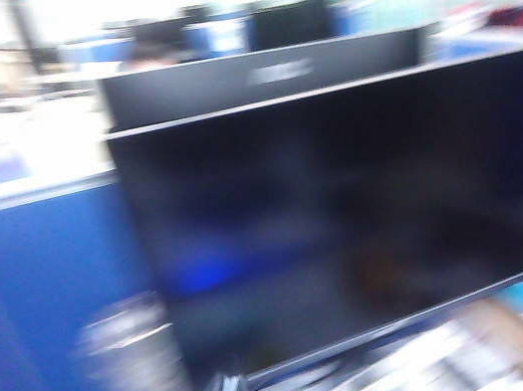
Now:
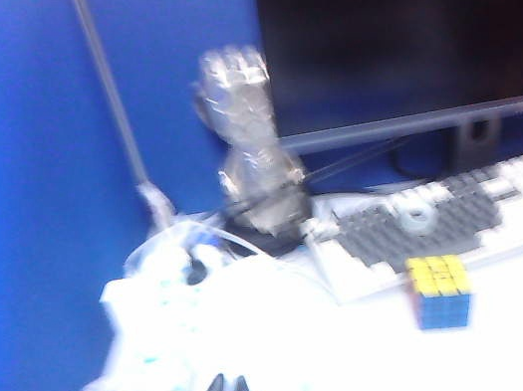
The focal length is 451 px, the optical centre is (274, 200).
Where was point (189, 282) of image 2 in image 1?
out of view
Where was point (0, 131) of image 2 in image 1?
out of view
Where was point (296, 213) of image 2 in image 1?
out of view
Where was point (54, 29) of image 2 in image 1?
out of view
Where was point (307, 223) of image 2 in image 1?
out of view
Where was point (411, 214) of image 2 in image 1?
out of view
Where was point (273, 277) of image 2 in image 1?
out of view
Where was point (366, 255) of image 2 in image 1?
out of view
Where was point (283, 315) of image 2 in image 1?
out of view
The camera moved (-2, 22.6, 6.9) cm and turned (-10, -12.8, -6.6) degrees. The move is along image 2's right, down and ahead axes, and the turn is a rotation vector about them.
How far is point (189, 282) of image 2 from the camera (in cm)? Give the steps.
Same point in image 1: out of view, so can't triangulate
Estimated depth ≈ 58.7 cm
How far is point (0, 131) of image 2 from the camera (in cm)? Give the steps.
Same point in image 1: out of view, so can't triangulate
Estimated depth ≈ 38.5 cm
